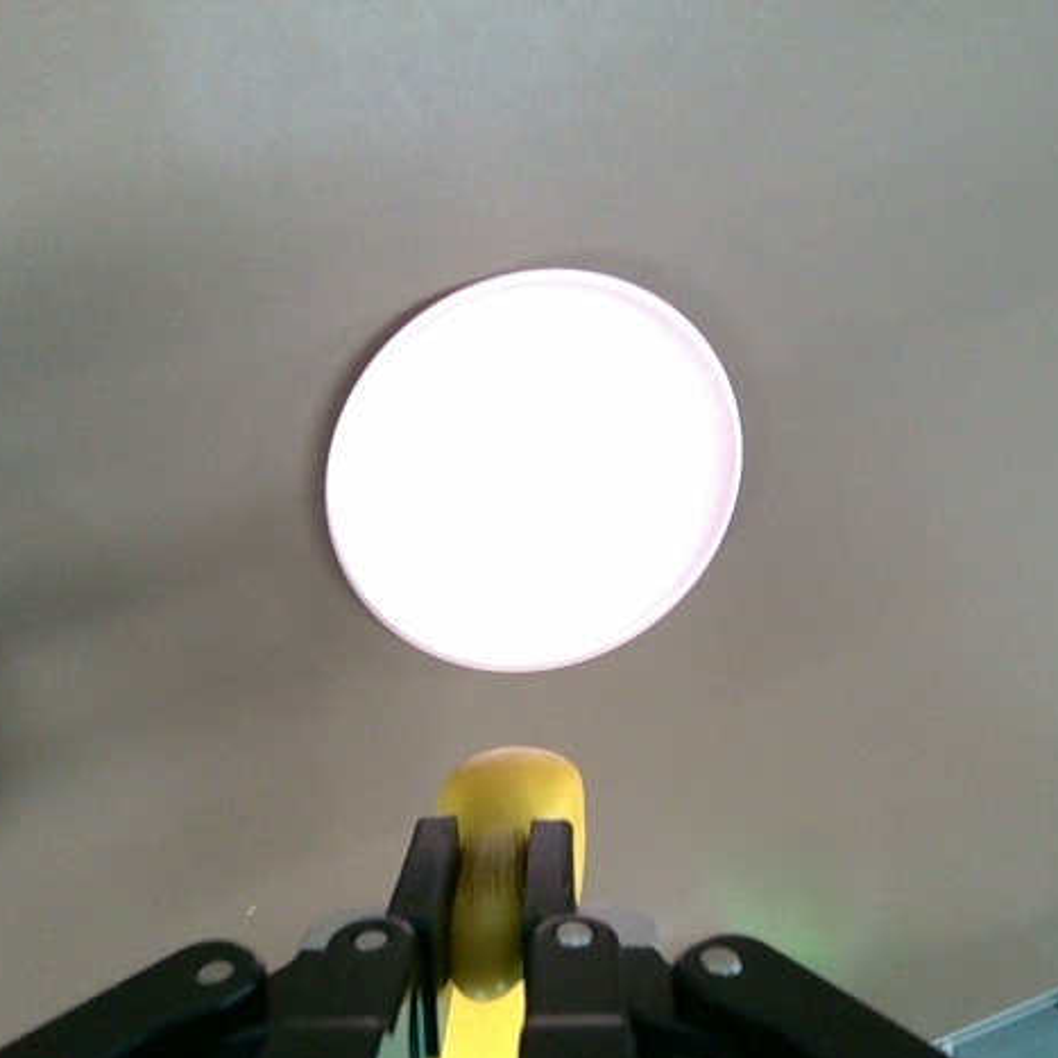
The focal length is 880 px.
Depth check: is the banana closer to or farther from the camera than the pink plate @ 533,467 is? Answer closer or farther. closer
Which direction in the image, down or up, should the pink plate @ 533,467 be moved toward the banana? down
Can you tell me if the pink plate @ 533,467 is too wide for a gripper that opens to 8 cm? Yes or no? yes
